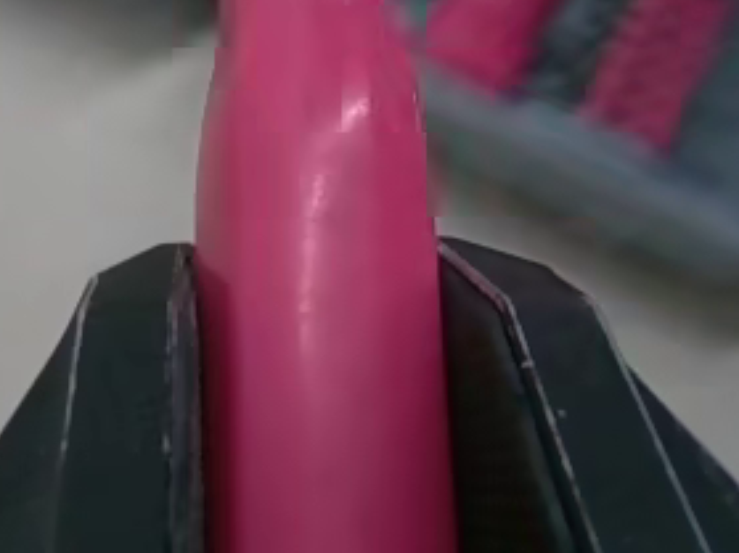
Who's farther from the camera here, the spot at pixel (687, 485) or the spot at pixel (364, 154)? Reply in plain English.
the spot at pixel (364, 154)
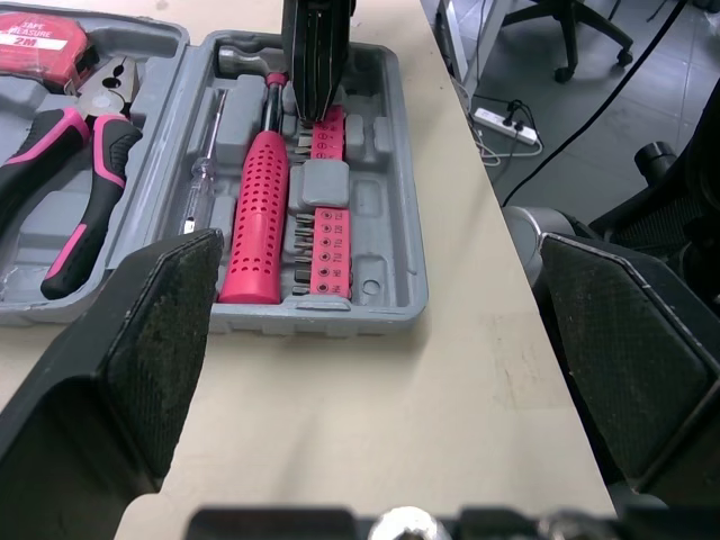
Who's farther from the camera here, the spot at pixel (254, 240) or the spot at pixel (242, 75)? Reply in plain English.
the spot at pixel (242, 75)
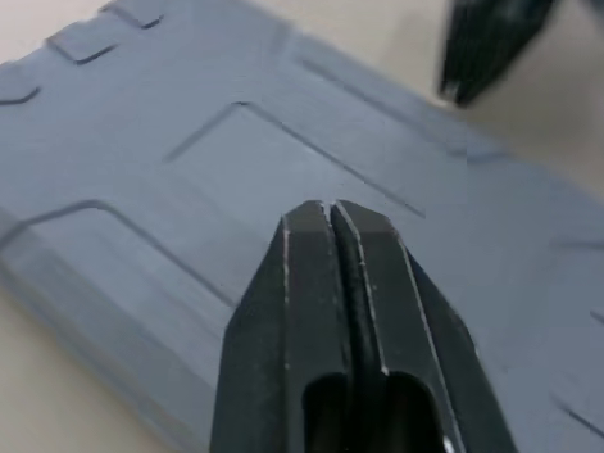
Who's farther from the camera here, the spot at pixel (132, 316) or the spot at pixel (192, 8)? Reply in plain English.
the spot at pixel (192, 8)
